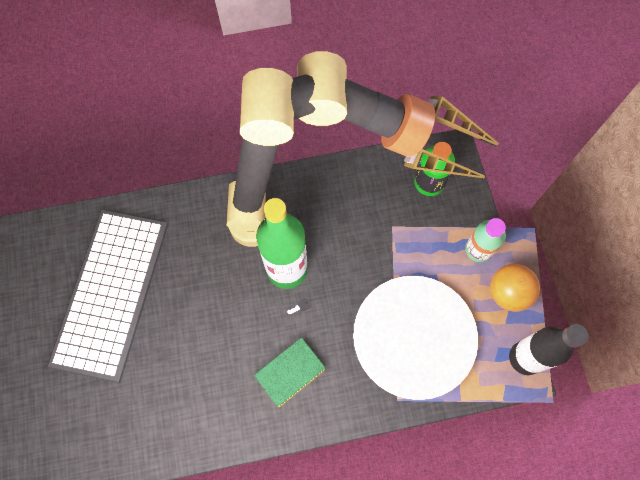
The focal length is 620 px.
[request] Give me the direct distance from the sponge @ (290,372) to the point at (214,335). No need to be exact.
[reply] 16 cm
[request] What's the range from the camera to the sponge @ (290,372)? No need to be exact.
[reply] 105 cm
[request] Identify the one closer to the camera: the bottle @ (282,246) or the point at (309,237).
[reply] The bottle @ (282,246)
